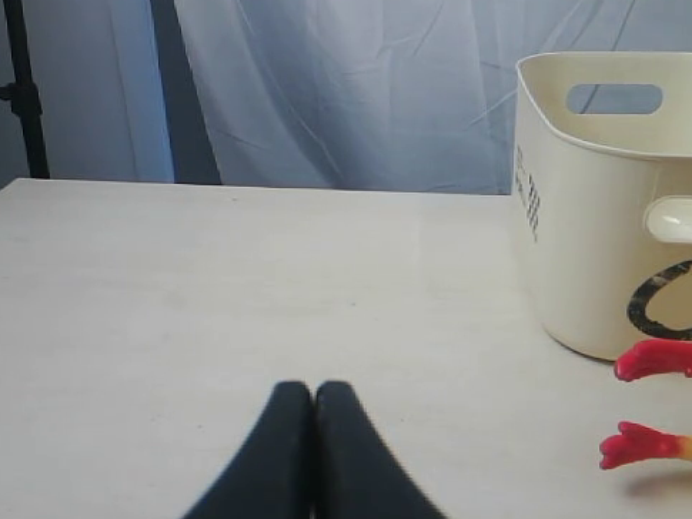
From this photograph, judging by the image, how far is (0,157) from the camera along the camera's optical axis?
1.05 m

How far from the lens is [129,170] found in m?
1.16

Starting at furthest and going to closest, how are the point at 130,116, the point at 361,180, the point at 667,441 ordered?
the point at 130,116, the point at 361,180, the point at 667,441

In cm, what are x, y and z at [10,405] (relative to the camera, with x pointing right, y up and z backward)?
(-20.2, -8.8, -41.7)

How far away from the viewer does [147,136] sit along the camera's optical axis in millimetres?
1105

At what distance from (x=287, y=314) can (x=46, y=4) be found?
2.548 ft

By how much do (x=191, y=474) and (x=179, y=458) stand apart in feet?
0.05

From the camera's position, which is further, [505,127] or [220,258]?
[505,127]

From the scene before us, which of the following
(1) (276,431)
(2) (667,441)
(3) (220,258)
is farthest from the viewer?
(3) (220,258)

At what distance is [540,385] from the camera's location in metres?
0.44

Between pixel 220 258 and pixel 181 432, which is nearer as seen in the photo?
pixel 181 432

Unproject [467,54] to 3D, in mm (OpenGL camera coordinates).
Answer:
(134, 228, -786)

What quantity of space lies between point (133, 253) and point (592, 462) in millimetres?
387

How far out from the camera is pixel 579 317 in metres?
0.45

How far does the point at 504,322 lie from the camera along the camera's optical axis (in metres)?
0.50

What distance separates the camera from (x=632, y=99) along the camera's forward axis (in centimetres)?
77.9

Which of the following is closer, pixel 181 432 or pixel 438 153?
pixel 181 432

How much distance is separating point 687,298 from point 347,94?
0.53 meters

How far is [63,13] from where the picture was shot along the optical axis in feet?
3.39

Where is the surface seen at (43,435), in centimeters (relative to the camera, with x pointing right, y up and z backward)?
(-17.2, -10.0, -39.6)

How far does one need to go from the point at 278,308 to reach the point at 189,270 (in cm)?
9.6

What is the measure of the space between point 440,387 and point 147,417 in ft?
0.58

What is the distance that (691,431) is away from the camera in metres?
0.41
